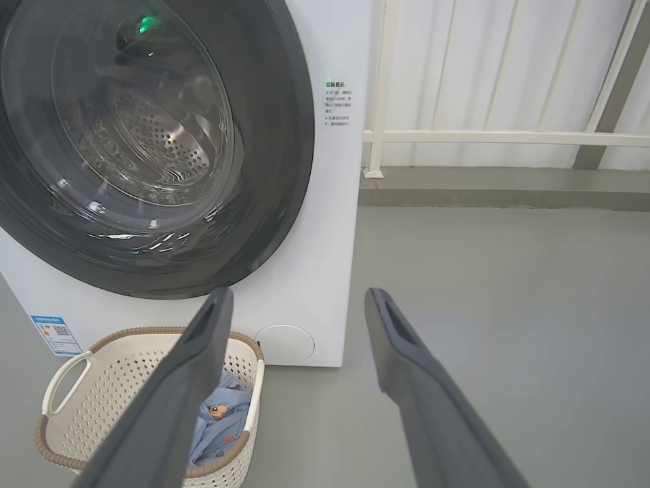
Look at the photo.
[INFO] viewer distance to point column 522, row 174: 53.3 in.
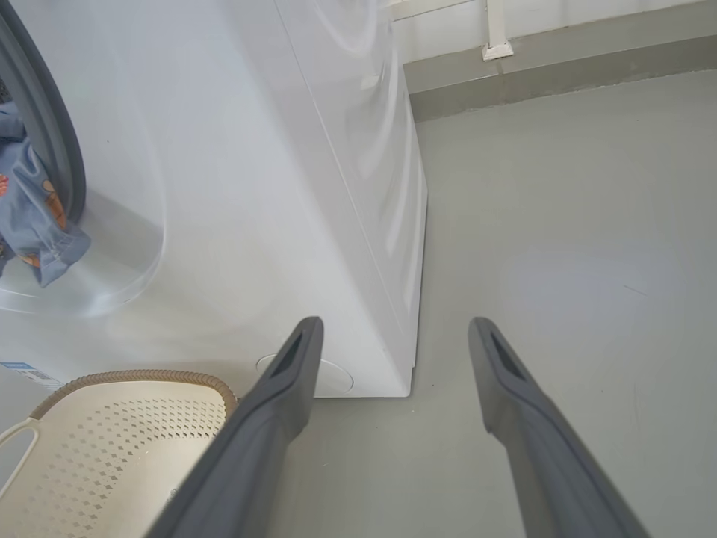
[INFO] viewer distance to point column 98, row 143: 9.2 in.
